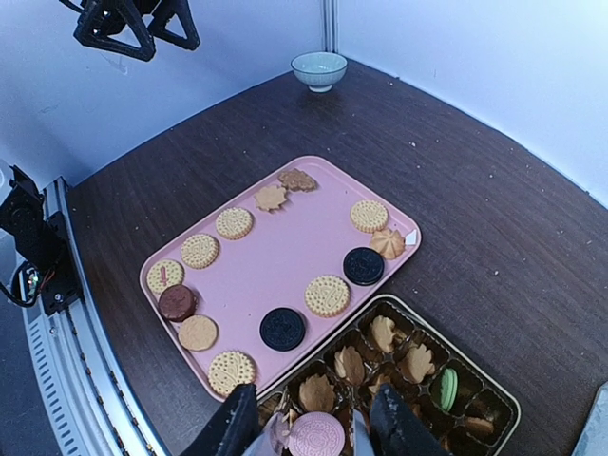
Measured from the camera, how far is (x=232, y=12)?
21.96 inches

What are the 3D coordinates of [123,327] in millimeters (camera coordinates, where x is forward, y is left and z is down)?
(332, 222, 122)

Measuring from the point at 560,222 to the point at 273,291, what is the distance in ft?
1.415

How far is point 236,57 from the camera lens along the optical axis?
24.86 inches

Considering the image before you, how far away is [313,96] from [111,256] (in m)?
0.468

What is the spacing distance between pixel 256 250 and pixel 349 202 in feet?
0.448

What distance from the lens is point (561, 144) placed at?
1.467 ft

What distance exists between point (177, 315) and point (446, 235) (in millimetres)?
337

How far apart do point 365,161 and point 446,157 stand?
0.138 meters

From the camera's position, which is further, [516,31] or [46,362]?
[516,31]

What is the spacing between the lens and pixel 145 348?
0.316 meters

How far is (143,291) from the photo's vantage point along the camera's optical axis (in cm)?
34.4

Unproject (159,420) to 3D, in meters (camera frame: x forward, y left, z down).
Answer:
(0.266, 0.154, 0.201)

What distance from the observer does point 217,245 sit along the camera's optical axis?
0.389m

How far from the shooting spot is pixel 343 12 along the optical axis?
67.6 cm

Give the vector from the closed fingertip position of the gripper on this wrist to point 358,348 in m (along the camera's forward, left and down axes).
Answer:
(0.188, -0.044, 0.058)

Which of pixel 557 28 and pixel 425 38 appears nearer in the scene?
pixel 557 28

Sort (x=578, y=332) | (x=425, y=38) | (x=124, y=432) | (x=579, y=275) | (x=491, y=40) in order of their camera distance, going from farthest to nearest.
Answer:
(x=425, y=38), (x=491, y=40), (x=579, y=275), (x=578, y=332), (x=124, y=432)

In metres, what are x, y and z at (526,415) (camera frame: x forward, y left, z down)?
(0.243, -0.228, 0.199)

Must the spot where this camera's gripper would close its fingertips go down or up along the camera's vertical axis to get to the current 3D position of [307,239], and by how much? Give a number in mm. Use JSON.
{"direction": "up", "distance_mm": 37}

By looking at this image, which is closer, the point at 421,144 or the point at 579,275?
the point at 579,275

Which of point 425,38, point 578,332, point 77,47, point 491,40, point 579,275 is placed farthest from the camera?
point 425,38

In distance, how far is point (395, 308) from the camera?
0.288 meters

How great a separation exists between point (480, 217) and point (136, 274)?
0.470 meters

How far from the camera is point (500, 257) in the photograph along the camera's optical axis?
1.191 feet

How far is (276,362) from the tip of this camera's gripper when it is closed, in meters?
0.226

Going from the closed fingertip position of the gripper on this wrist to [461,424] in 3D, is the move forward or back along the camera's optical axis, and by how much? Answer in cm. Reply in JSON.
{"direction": "forward", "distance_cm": 11.8}
